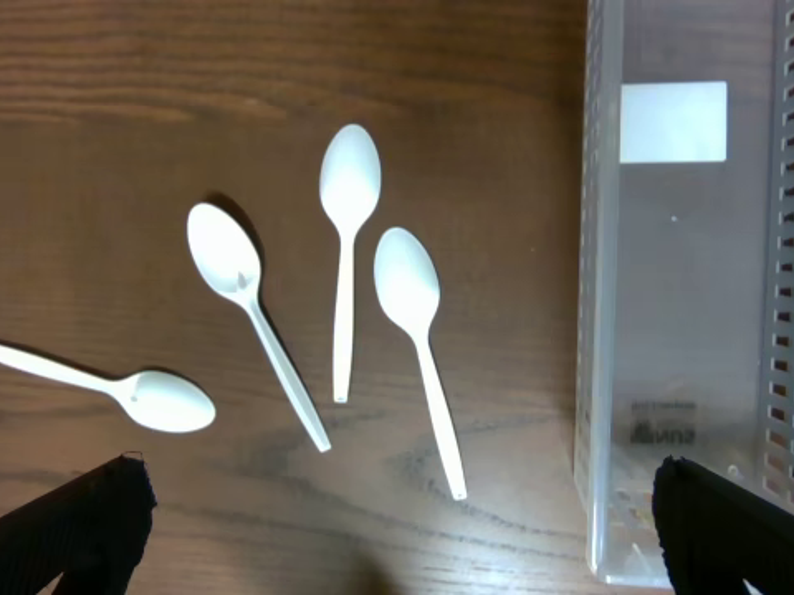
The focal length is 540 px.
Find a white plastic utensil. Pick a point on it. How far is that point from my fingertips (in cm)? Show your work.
Where the fingertips would meet: at (390, 488), depth ≈ 9.5 cm
White plastic utensil: at (220, 245), depth ≈ 32.4 cm
Ahead = object depth - fingertip depth = 32.4 - 9.5 = 22.9 cm
Right of the fingertips ≈ -10.5 cm
Down from the fingertips ≈ -6.6 cm
Total distance = √(ahead² + right² + down²) = √(22.9² + (-10.5)² + (-6.6)²) = 26.0 cm
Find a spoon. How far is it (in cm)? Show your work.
Location: (404, 271)
Opposite edges: (396, 229), (445, 474)
Apparent size = √((445 - 396)² + (474 - 229)²) = 250 px
Physical size ≈ 15.2 cm
Distance from the camera = focal length · physical size / apparent size = 540 · 15.2 / 250 = 32.8 cm
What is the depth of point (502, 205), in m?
0.319
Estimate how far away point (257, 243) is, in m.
0.334
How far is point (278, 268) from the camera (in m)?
0.333
